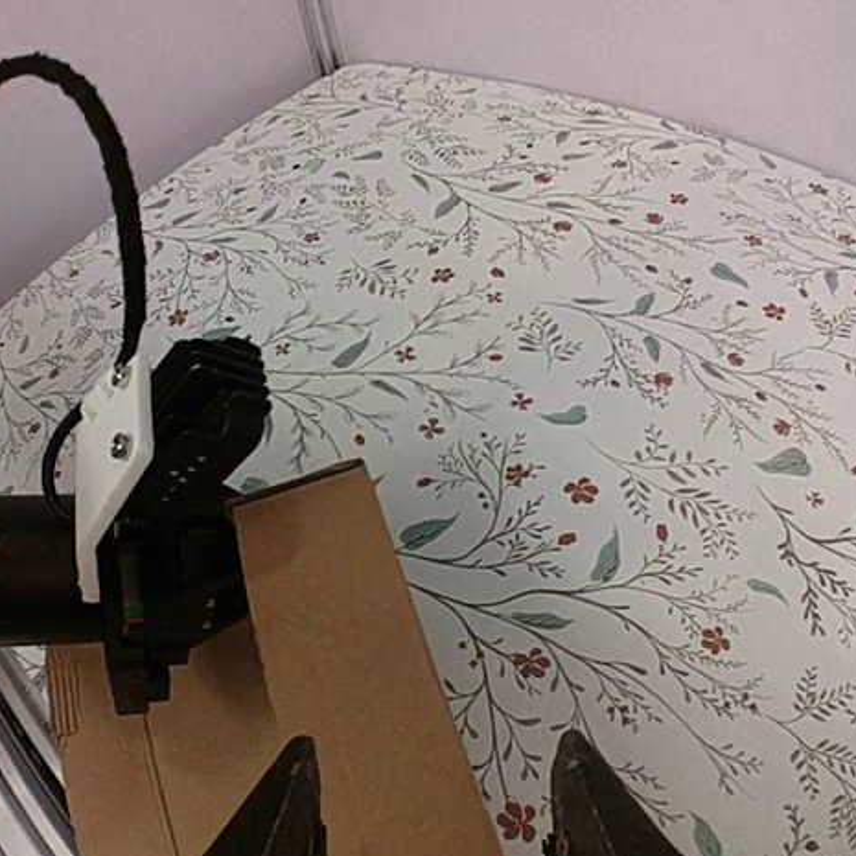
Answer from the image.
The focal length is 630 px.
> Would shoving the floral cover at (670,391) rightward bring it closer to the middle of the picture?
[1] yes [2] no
2
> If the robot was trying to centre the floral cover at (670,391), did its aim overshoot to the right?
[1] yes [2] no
2
